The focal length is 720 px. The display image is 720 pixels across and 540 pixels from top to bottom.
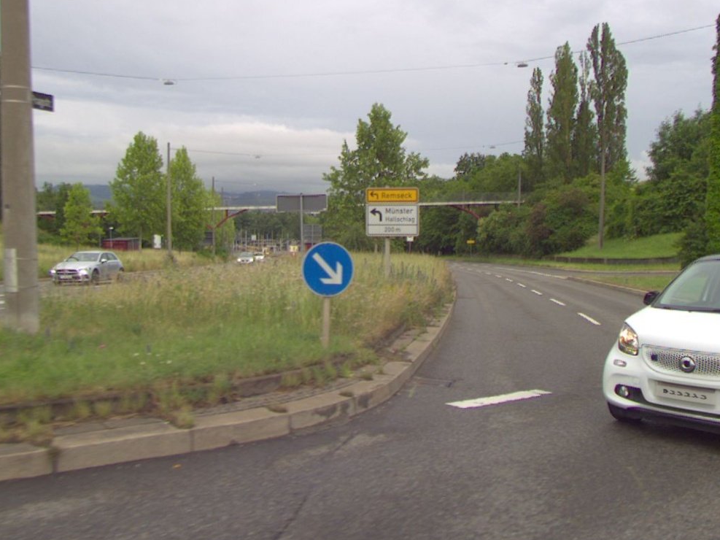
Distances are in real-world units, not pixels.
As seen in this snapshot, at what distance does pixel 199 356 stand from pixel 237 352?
48 cm

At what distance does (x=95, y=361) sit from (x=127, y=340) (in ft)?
6.15

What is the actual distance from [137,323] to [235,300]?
1635 millimetres

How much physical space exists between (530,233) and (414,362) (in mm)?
68906

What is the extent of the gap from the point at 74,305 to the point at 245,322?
9.78 ft

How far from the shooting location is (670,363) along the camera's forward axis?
6161 mm

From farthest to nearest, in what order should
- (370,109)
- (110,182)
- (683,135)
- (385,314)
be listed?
(110,182)
(683,135)
(370,109)
(385,314)

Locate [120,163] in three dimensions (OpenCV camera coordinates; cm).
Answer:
(-2274, -965, 6668)

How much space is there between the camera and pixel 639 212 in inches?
2371

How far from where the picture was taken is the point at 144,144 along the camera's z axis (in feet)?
219

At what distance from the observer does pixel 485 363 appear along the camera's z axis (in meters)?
9.62

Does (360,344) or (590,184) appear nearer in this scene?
(360,344)

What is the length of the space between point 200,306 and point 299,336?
236cm

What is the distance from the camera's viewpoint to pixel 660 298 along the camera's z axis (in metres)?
7.10

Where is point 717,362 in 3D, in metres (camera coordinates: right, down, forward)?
(2.77, 0.69, 5.96)

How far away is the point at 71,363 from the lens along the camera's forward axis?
6071 mm

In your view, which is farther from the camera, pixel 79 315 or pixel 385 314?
pixel 385 314

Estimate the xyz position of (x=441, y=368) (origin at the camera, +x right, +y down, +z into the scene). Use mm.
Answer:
(990, 1172, 9129)

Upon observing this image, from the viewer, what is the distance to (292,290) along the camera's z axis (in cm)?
1014

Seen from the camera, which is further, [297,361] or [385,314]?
[385,314]

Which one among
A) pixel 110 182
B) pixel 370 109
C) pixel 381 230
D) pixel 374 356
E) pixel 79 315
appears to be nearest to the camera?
pixel 374 356

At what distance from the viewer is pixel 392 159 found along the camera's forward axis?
47.8 meters

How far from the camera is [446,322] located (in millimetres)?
14128
